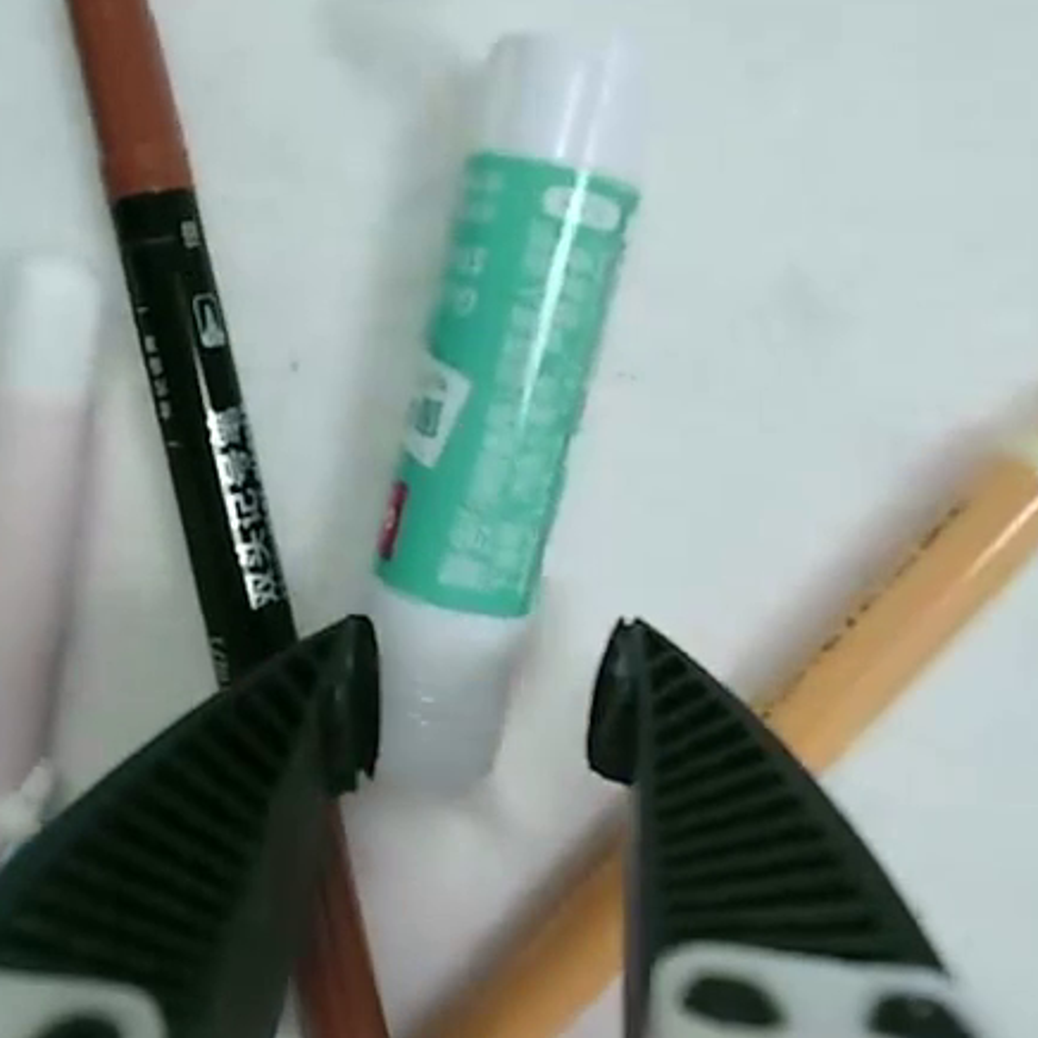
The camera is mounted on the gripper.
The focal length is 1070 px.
The distance between the lens and the pale pink pen at pixel 17,565 is 13.4 cm.
The distance between the lens and the brown-and-black pen at pixel 194,491 is 13.3 cm.
The distance between the lens and the orange pencil at pixel 851,684 is 13.7 cm.
The distance between the lens and the green-and-white glue stick at pixel 505,441 is 12.6 cm.
From the image, the width of the green-and-white glue stick at pixel 505,441 is estimated at 2.0 cm.
The 3D distance between the pale pink pen at pixel 17,565 and the green-and-white glue stick at pixel 505,441 comes to 6.3 cm.
A ruler laid along the green-and-white glue stick at pixel 505,441 would read about 9.2 cm.
